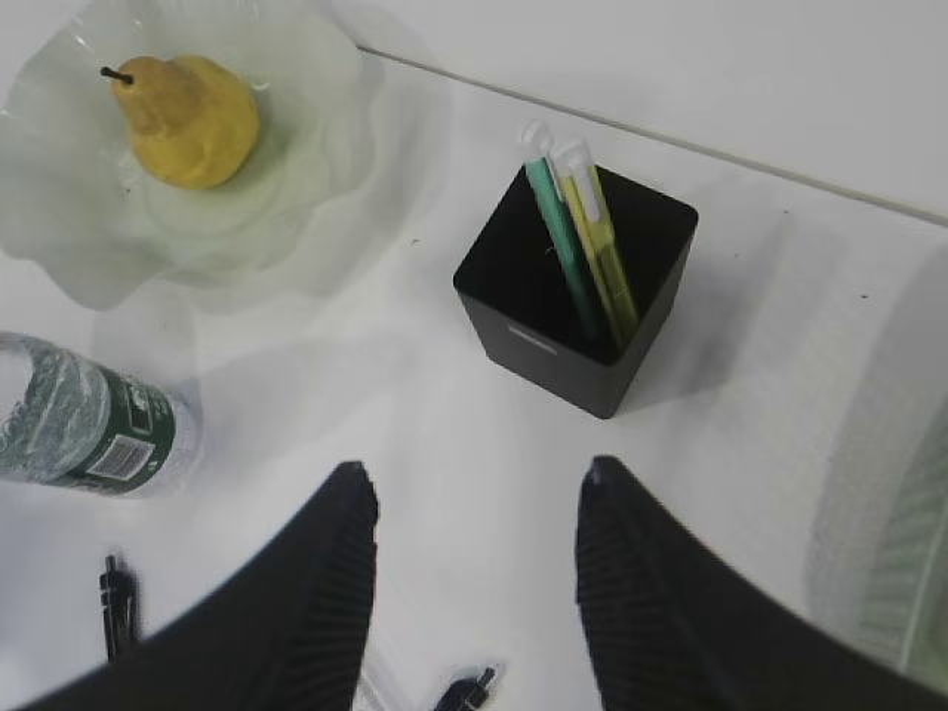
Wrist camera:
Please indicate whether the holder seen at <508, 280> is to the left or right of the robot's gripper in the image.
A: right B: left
A
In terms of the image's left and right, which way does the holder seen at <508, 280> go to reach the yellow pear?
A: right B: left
B
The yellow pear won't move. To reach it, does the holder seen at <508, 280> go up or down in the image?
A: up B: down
A
